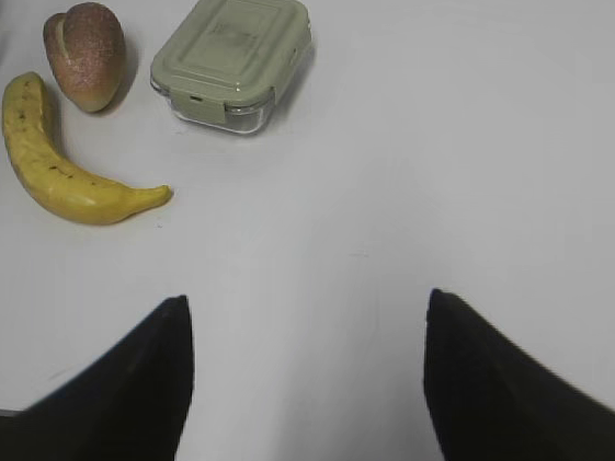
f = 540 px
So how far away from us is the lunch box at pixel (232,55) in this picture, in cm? 43.0 centimeters.
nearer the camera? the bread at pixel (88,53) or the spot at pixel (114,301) The spot at pixel (114,301).
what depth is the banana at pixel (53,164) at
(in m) 0.392 meters.
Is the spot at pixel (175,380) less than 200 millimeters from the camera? Yep.
